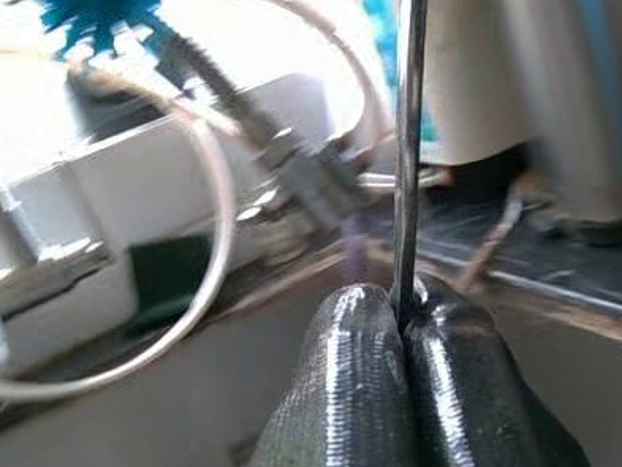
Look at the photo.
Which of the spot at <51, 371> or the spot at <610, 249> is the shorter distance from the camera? The spot at <610, 249>
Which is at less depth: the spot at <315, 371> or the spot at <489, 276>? The spot at <315, 371>
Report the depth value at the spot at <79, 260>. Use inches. Roughly 16.4 inches
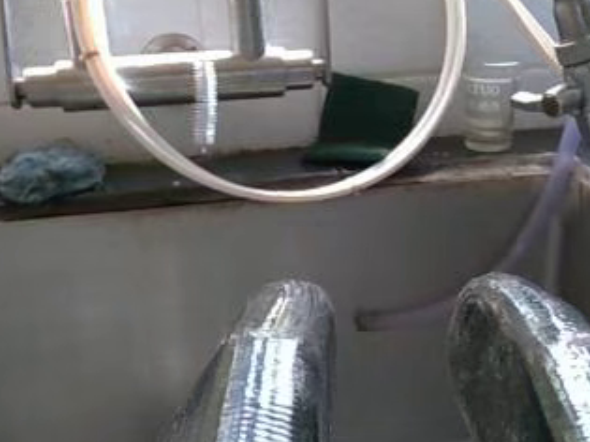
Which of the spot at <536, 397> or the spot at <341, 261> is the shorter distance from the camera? The spot at <536, 397>
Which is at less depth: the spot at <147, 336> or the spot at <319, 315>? The spot at <319, 315>
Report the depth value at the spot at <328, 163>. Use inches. Roughly 19.7 inches
